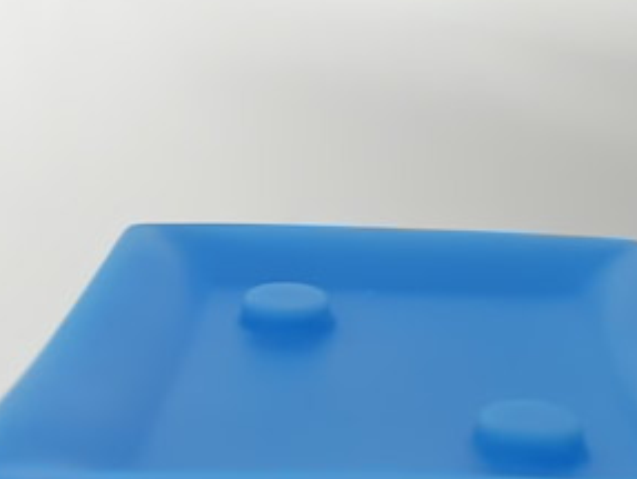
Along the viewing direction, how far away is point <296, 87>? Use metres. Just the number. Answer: 0.221
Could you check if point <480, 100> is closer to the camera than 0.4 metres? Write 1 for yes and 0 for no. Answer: 1
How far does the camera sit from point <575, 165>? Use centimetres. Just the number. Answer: 22.1
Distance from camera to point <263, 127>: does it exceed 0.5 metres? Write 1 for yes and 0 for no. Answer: 0
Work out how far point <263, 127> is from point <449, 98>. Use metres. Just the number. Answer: 0.037
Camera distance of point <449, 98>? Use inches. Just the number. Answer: 8.6
